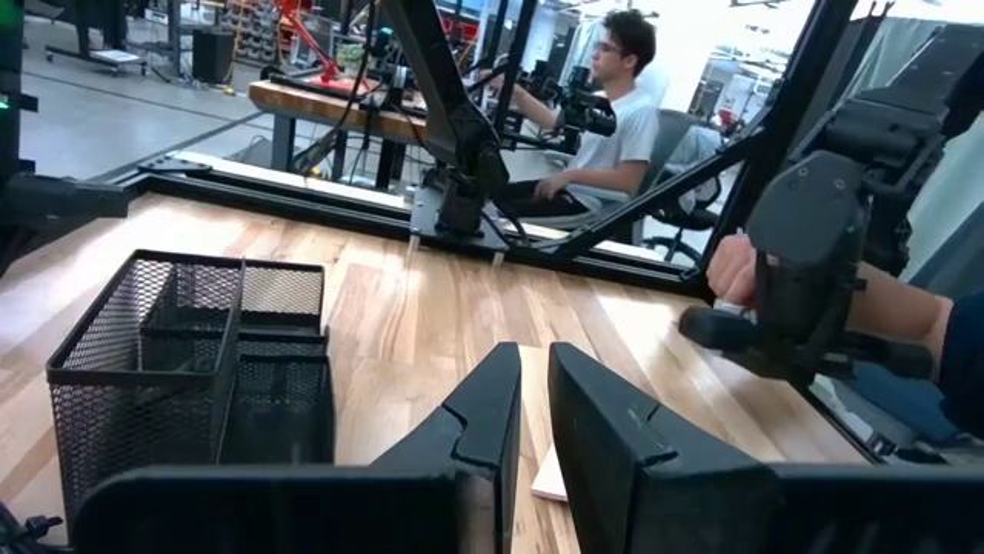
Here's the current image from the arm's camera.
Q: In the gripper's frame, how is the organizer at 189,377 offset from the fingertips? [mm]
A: Go 133 mm to the left, 49 mm down and 76 mm forward.
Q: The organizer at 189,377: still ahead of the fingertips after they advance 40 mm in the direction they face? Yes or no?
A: Yes.
